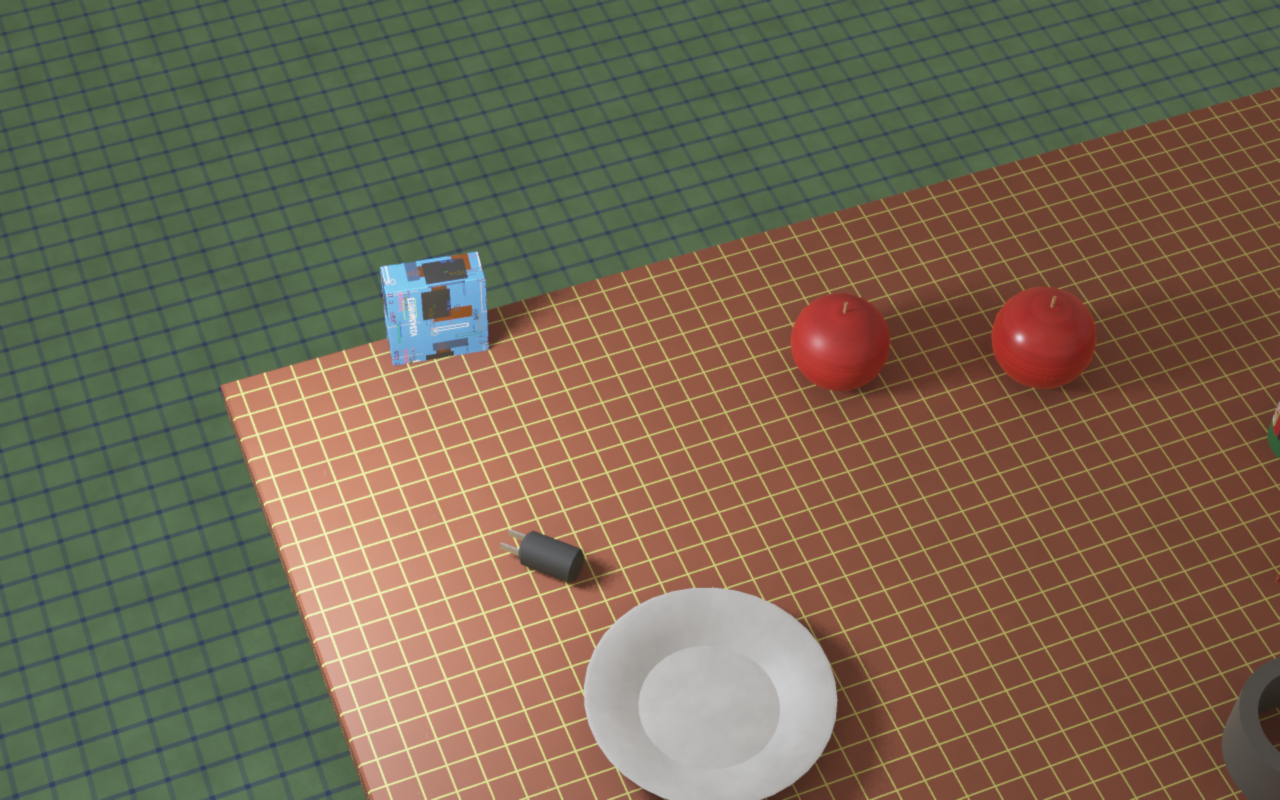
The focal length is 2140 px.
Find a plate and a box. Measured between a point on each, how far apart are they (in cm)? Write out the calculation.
Plate: pixel (710, 696), depth: about 143.9 cm
Box: pixel (435, 308), depth: about 157.7 cm
Offset in the image plane: about 33.3 cm
Depth offset = 157.7 - 143.9 = 13.8 cm
Distance = sqrt(offset in the image plane^2 + depth offset^2) = sqrt(33.3^2 + 13.8^2) = 36.0 cm
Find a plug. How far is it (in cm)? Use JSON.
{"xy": [547, 555], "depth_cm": 148.4}
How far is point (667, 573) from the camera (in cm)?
150.5
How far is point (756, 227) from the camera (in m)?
2.908
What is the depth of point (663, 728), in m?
1.423
